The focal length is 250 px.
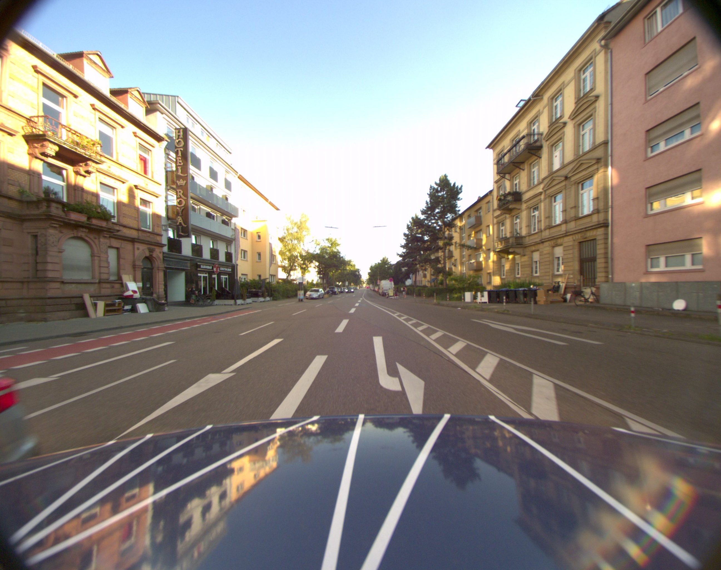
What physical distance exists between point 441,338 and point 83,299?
57.0 ft

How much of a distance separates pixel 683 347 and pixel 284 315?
15979 millimetres

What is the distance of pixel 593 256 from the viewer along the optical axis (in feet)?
51.8

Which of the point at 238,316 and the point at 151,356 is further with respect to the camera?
the point at 238,316

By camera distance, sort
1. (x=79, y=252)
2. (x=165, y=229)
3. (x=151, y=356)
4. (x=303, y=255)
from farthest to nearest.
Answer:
(x=303, y=255)
(x=165, y=229)
(x=79, y=252)
(x=151, y=356)

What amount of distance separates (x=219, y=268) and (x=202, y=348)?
22011 millimetres

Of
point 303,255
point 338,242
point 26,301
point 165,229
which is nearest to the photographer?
point 26,301

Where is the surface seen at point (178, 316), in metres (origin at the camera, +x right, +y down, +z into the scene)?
(-11.07, 1.70, 15.33)

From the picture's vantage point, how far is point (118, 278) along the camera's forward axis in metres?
16.2

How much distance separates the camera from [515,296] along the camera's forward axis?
18.5 metres

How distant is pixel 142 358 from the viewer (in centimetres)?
645

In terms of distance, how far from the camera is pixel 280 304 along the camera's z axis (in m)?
25.9

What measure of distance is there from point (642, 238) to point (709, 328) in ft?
20.9

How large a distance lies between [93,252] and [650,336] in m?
24.4

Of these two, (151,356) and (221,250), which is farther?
(221,250)

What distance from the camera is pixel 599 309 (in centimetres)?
1341

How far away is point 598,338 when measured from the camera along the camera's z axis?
7.91 metres

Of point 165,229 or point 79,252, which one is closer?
point 79,252

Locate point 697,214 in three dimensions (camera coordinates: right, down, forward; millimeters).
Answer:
(14304, -3106, 10797)

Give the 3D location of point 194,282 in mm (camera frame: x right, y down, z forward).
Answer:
(-15198, -464, 23037)

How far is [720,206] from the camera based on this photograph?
33.1 ft

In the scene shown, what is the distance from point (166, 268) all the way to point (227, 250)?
33.1ft

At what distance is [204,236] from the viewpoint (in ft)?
80.9
